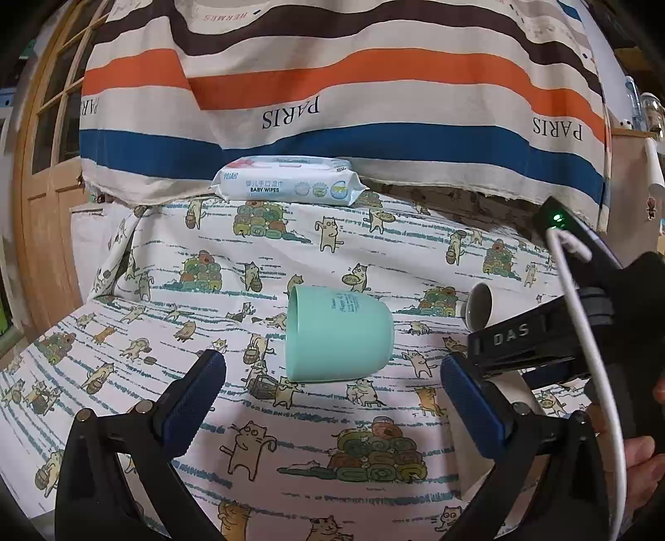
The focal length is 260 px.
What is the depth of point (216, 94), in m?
0.298
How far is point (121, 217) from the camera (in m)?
0.289
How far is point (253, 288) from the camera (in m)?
0.380
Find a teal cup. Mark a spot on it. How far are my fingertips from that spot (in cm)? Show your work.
Where the fingertips would meet: pixel (330, 345), depth ~ 13.1 cm
Teal cup: pixel (339, 335), depth ~ 20.2 cm
Ahead = object depth - fingertip depth = 20.2 - 13.1 = 7.1 cm
Right of the fingertips ~ 0.7 cm
Down from the fingertips ~ 1.1 cm
Total distance = sqrt(ahead**2 + right**2 + down**2) = sqrt(7.1**2 + 0.7**2 + 1.1**2) = 7.2 cm
